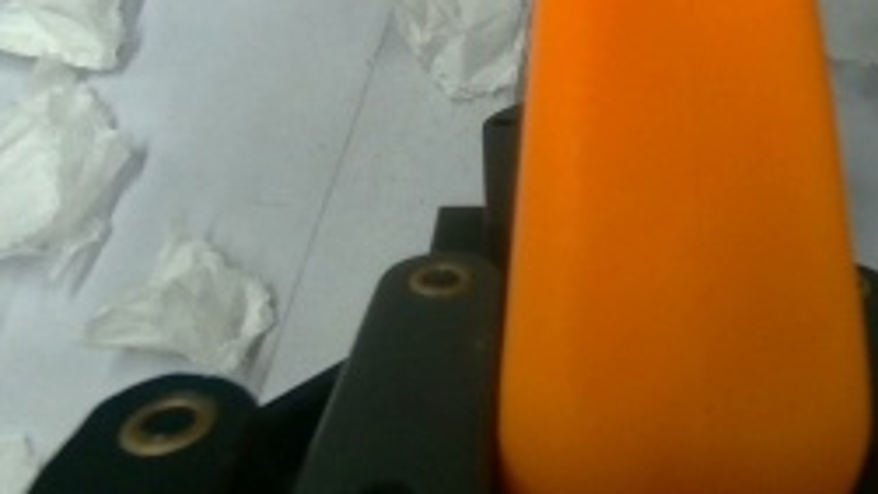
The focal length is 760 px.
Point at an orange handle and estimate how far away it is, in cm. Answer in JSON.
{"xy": [687, 390], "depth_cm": 6.1}
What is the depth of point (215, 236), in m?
0.196
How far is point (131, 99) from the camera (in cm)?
21.2
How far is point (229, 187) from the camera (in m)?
0.200
